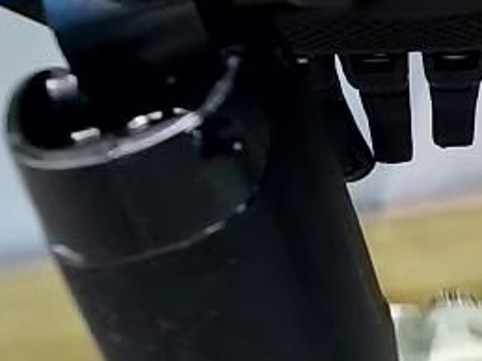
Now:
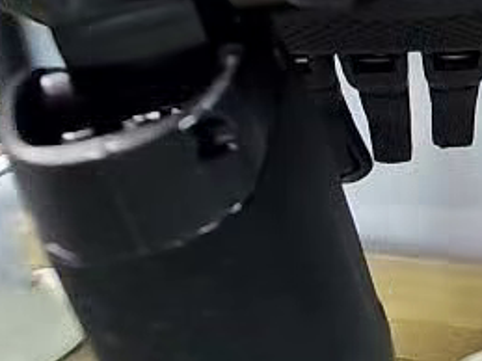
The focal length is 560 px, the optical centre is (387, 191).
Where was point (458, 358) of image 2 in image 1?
hidden
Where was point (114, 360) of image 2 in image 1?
on the gripper
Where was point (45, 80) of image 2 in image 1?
on the gripper
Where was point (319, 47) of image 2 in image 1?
on the gripper
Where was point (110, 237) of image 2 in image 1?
on the gripper
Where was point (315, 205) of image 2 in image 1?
on the gripper
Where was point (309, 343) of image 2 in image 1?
on the gripper
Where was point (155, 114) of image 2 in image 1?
on the gripper
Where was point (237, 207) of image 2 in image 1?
on the gripper
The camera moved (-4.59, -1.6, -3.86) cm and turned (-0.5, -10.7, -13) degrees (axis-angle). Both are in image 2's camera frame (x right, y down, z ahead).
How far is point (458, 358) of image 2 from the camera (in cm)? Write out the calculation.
Same point in image 1: hidden, so can't triangulate
Depth ≈ 34.7 cm
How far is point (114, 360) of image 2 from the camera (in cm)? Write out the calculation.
Same point in image 1: it moves with the camera, so can't triangulate
Depth ≈ 6.4 cm
